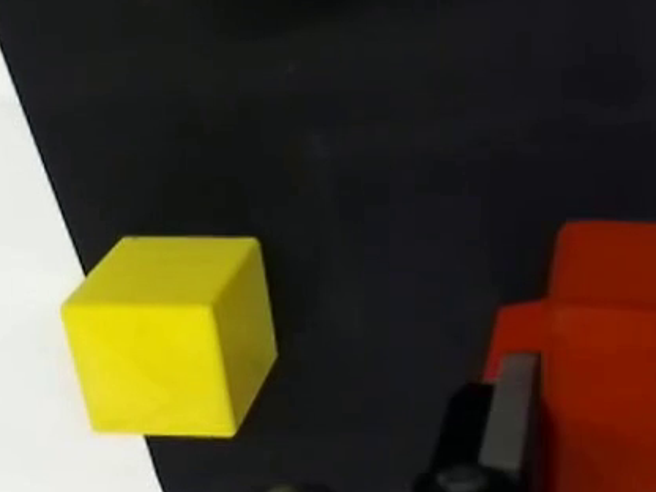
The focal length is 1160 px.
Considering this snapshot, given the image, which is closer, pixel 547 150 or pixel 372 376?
pixel 547 150

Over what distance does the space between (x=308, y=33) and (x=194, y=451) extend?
0.569 ft

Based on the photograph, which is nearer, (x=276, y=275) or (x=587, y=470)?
(x=587, y=470)

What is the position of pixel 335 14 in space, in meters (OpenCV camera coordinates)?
(0.003, -0.069, 0.354)

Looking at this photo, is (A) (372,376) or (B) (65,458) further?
(B) (65,458)

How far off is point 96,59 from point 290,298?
0.099 meters

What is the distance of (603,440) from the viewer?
0.499 ft

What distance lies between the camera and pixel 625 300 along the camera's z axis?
0.151 metres

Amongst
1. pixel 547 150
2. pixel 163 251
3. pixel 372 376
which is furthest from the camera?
pixel 372 376

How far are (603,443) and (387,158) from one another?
22.6 centimetres

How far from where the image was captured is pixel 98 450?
460 mm

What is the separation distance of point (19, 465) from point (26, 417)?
25 millimetres

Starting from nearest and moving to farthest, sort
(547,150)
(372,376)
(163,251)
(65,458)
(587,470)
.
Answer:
(587,470) → (547,150) → (163,251) → (372,376) → (65,458)

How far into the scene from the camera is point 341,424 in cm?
42.4

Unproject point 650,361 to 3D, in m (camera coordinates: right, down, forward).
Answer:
(0.043, 0.015, 0.148)

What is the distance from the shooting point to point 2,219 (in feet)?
1.378

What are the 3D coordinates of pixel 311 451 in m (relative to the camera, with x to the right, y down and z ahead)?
(-0.006, 0.077, 0.433)

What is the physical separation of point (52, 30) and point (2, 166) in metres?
0.056

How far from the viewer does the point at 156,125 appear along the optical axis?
15.19 inches

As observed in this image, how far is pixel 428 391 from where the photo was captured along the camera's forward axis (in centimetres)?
40.8

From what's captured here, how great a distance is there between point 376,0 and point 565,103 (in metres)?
0.065

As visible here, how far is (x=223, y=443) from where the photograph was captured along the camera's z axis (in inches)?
17.41

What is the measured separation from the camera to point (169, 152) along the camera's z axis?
389 millimetres
